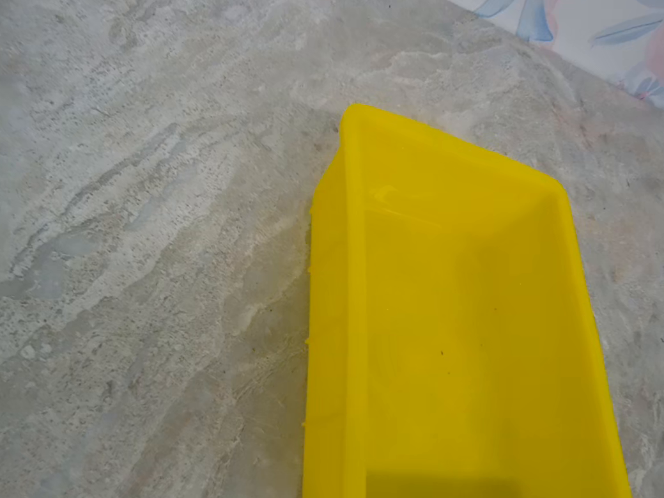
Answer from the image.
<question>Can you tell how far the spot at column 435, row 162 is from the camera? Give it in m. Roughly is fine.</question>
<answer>The camera is 0.29 m from the spot at column 435, row 162.</answer>
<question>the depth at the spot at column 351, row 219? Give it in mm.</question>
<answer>The camera is 218 mm from the spot at column 351, row 219.</answer>
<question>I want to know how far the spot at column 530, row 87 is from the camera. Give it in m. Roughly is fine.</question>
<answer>That's 0.49 m.</answer>
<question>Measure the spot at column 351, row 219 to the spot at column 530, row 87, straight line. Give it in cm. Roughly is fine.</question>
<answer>~37 cm</answer>
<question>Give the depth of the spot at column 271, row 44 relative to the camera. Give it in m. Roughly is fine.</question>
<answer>0.35 m.</answer>
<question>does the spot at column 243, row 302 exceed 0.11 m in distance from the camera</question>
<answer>Yep.</answer>
